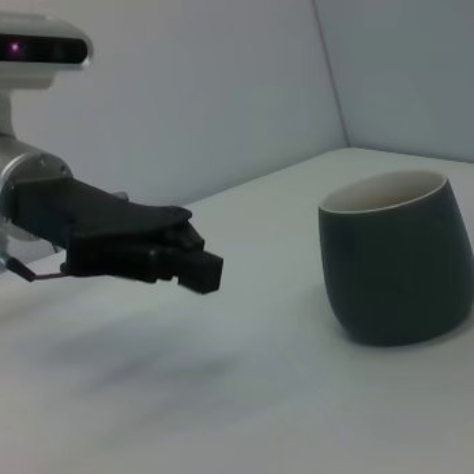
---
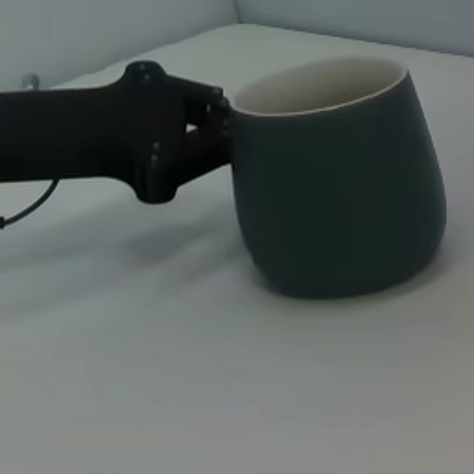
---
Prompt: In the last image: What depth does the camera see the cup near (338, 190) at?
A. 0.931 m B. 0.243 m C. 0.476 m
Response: C

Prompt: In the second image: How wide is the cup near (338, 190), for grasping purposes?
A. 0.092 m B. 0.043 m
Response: A

